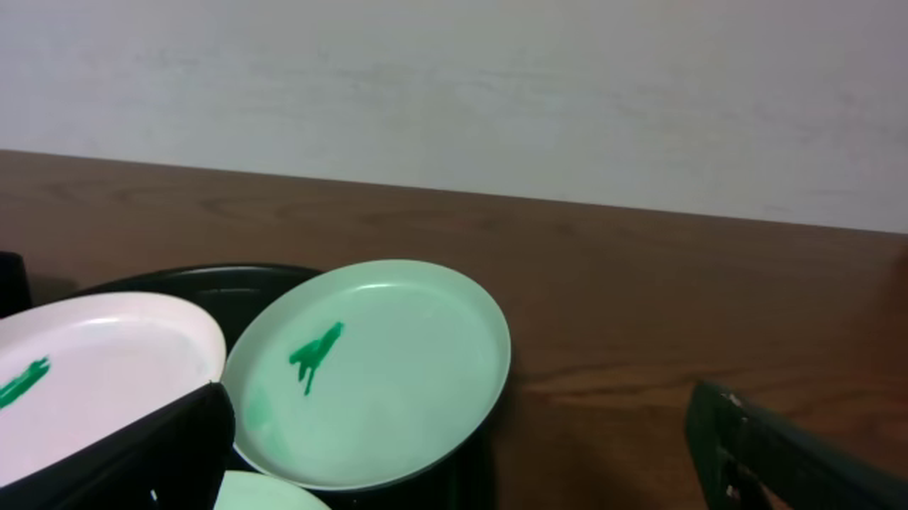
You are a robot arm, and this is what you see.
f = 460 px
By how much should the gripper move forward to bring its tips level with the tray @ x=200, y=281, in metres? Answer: 0.260m
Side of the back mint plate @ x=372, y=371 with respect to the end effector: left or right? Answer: Left
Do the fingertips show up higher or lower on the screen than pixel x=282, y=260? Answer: Lower
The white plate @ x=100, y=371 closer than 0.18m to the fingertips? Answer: No
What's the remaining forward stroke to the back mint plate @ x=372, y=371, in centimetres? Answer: 17.3cm
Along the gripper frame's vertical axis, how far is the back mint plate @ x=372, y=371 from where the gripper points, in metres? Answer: Down: 0.127m
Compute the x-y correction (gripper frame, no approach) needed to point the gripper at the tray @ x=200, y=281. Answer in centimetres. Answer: Left: 20.7cm and down: 10.6cm
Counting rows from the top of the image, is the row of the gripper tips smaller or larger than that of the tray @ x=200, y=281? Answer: Larger
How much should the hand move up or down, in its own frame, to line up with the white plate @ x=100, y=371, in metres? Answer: Down: 0.131m
